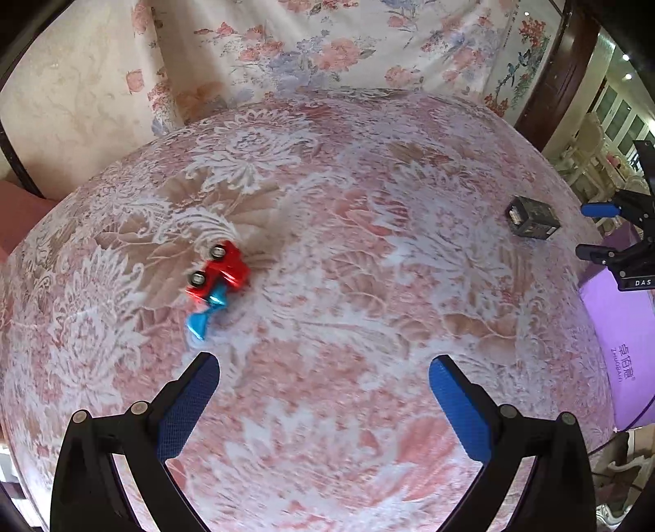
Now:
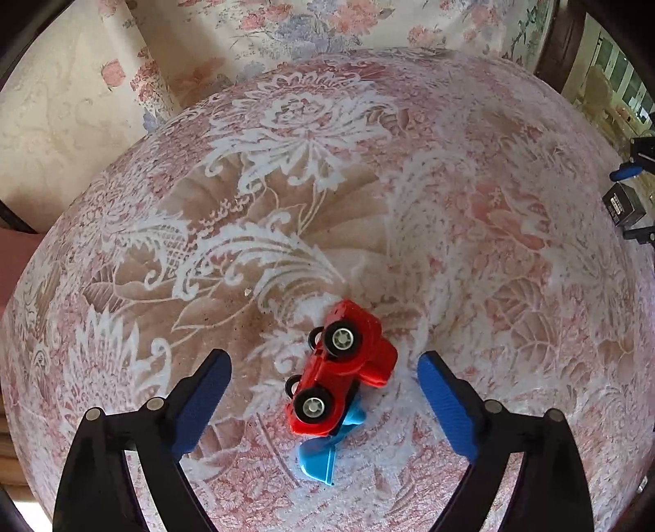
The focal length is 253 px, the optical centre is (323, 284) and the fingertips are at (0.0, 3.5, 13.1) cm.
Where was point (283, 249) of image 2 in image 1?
[214, 222]
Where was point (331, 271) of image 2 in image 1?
[235, 235]
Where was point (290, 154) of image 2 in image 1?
[235, 171]
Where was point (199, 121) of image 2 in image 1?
[190, 139]
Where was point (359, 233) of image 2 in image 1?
[254, 217]
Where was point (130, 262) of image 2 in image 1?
[131, 221]
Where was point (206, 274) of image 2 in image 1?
[172, 231]
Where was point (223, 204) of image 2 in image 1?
[191, 196]
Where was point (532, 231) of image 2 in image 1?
[383, 224]
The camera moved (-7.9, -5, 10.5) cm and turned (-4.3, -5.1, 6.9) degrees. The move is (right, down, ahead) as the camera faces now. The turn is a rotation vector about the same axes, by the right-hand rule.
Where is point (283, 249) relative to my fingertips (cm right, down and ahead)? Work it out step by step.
Same point in image 1: (214, 222)
Lens distortion: too large to triangulate
Depth ≈ 14.4 cm
Right of the camera = (x − centre x) × depth / focal length = (283 − 323) × 14.4 / 253 = -2.3 cm
Down from the camera = (y − centre y) × depth / focal length = (249 − 284) × 14.4 / 253 = -2.0 cm
From the fingertips = (right, down, depth) − fingertips = (-2.3, -2.0, 14.4) − (0.0, 3.5, 13.1) = (-2.3, -5.5, 1.3) cm
Is that point where the fingertips would close? no
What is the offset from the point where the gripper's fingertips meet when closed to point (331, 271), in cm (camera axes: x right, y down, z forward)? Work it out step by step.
Same point in image 1: (235, 235)
Lens distortion: too large to triangulate
Depth ≈ 13.8 cm
Right of the camera = (x − centre x) × depth / focal length = (331 − 323) × 13.8 / 253 = 0.4 cm
Down from the camera = (y − centre y) × depth / focal length = (271 − 284) × 13.8 / 253 = -0.7 cm
From the fingertips = (right, down, depth) − fingertips = (0.4, -0.7, 13.8) − (0.0, 3.5, 13.1) = (0.4, -4.2, 0.7) cm
Is that point where the fingertips would close? no
